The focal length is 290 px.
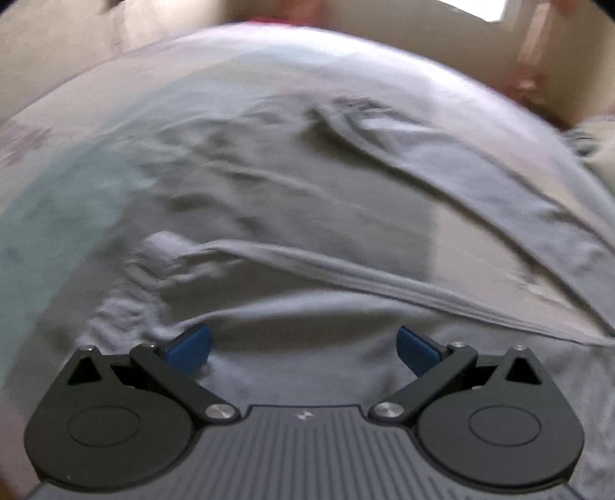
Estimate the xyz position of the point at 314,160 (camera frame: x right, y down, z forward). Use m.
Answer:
(0.010, -0.092, 0.258)

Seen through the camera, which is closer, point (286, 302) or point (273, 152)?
point (286, 302)

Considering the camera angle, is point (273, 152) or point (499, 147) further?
point (499, 147)

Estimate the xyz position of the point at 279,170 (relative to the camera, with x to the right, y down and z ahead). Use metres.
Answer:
(-0.022, -0.078, 0.242)

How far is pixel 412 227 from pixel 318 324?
11.9 centimetres

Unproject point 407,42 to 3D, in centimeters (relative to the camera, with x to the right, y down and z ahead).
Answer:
(79.4, -166.6, 162.6)

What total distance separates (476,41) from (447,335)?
2432mm

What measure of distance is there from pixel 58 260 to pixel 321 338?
20.2cm

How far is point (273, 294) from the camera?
0.17 meters

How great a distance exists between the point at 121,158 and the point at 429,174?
0.32m

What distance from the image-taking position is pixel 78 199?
0.20m

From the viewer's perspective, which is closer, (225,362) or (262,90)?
(225,362)

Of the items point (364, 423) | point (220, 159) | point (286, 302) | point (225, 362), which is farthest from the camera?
point (220, 159)

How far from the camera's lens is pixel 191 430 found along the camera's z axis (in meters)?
0.05

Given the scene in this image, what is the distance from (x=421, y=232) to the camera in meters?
0.22

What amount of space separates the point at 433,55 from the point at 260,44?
179.9 cm

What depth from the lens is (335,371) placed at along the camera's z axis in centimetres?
14.4

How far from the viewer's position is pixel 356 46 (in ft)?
2.62

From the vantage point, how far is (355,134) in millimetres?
292

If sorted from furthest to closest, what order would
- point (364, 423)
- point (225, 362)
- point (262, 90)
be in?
point (262, 90) > point (225, 362) > point (364, 423)

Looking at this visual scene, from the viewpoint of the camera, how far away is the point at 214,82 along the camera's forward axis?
1.217 feet

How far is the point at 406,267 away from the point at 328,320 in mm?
74

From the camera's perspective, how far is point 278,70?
43.6cm
